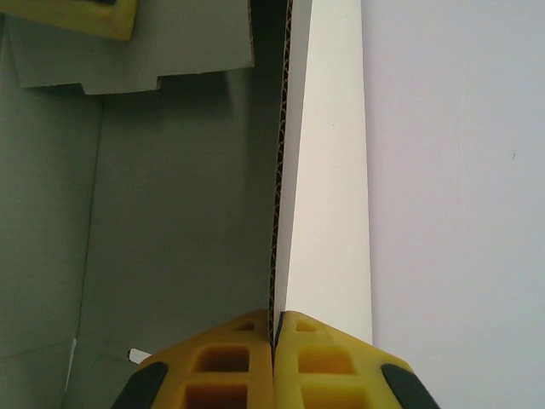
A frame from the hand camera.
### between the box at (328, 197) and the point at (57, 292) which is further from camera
box at (328, 197)

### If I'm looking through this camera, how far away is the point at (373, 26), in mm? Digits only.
427

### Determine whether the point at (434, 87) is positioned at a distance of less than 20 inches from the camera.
Yes

